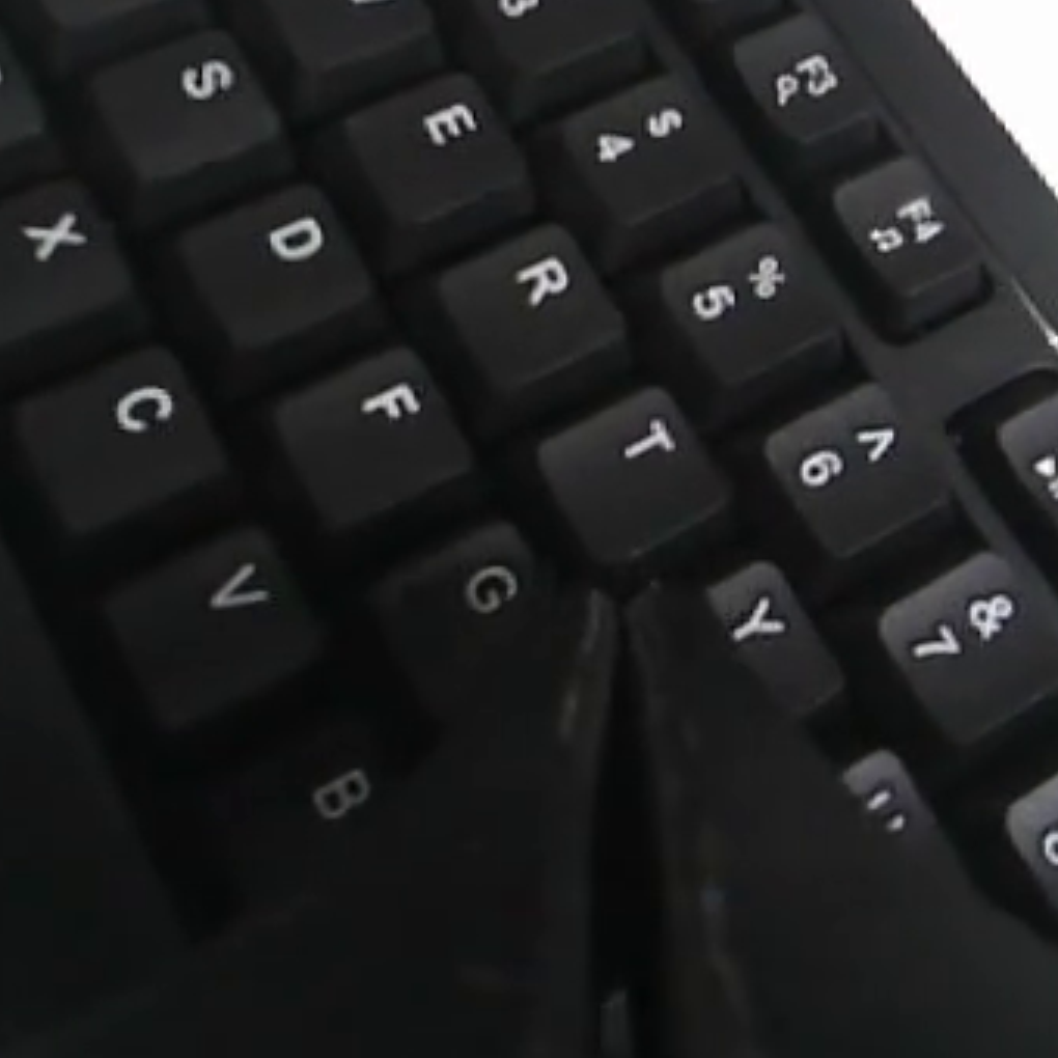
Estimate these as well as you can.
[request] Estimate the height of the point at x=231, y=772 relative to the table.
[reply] roughly 2.3 centimetres
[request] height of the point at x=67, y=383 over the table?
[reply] roughly 2.4 centimetres
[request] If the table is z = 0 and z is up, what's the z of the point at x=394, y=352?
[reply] roughly 2.4 centimetres
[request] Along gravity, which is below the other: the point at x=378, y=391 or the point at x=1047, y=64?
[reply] the point at x=1047, y=64
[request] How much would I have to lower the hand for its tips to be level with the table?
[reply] roughly 3.2 centimetres
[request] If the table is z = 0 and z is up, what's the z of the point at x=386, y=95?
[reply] roughly 2.1 centimetres
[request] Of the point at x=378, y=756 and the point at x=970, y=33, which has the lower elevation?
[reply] the point at x=970, y=33
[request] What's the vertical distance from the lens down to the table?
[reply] roughly 15.4 centimetres
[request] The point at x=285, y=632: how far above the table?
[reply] roughly 2.4 centimetres
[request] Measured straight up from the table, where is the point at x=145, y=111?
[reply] roughly 2.4 centimetres
